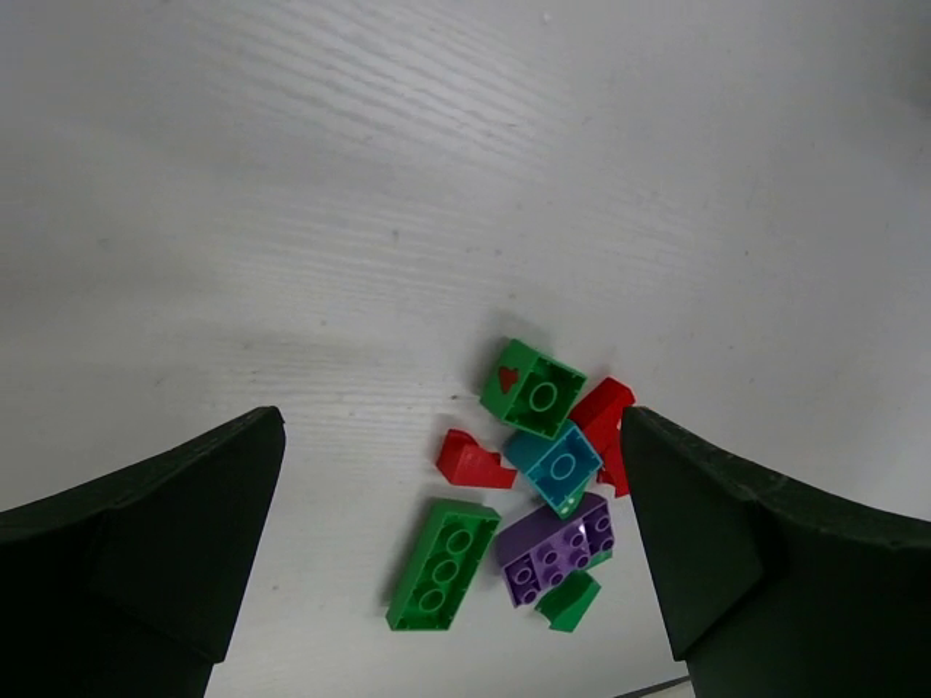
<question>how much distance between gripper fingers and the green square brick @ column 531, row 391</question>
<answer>about 87 mm</answer>
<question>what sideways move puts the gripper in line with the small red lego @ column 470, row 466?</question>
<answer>6 mm to the right</answer>
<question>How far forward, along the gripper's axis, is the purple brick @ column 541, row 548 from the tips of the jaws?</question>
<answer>about 18 mm</answer>
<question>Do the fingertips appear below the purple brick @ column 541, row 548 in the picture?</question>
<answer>no</answer>
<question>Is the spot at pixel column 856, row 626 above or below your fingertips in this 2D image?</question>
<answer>below</answer>
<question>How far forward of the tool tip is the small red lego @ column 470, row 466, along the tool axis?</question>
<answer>about 33 mm</answer>
